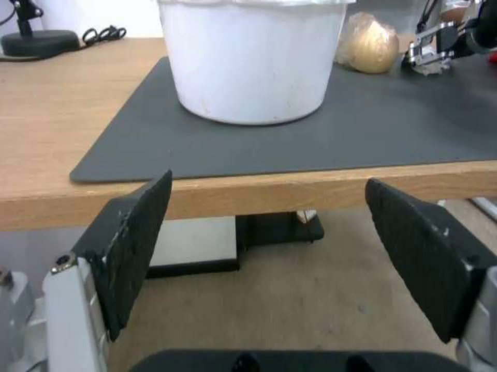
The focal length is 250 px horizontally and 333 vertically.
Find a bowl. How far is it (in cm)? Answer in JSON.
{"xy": [254, 61], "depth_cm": 23.2}
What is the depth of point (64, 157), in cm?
23.0
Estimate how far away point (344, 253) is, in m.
1.218
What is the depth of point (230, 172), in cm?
21.1
